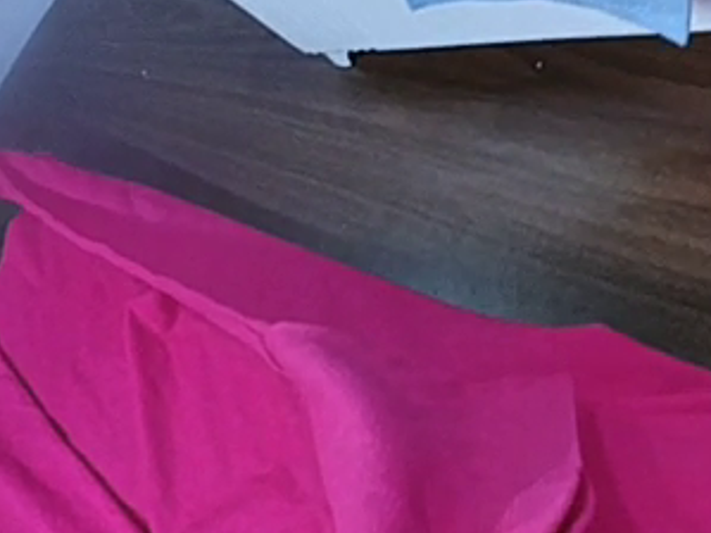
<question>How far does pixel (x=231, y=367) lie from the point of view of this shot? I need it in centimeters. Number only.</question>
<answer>39.8</answer>
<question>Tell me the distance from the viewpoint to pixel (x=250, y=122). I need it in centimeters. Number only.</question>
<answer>47.5</answer>
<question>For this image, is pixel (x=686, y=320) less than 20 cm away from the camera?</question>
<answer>nope</answer>
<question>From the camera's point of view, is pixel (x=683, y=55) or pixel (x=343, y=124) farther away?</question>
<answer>pixel (x=343, y=124)</answer>
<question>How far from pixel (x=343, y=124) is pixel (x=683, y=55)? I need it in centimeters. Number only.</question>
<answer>18.3</answer>
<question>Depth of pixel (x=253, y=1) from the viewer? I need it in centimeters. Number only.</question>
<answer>38.8</answer>
